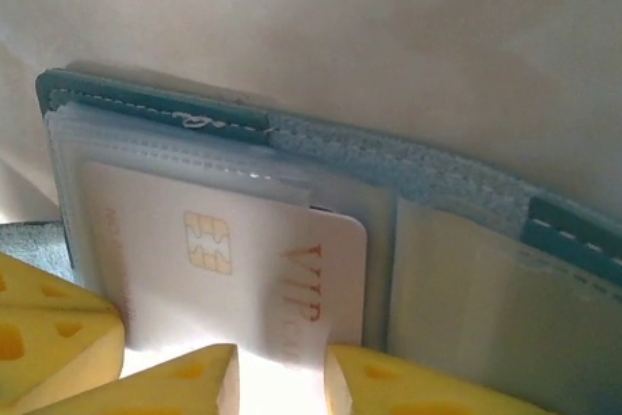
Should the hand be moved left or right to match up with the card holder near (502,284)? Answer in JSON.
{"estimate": "right"}
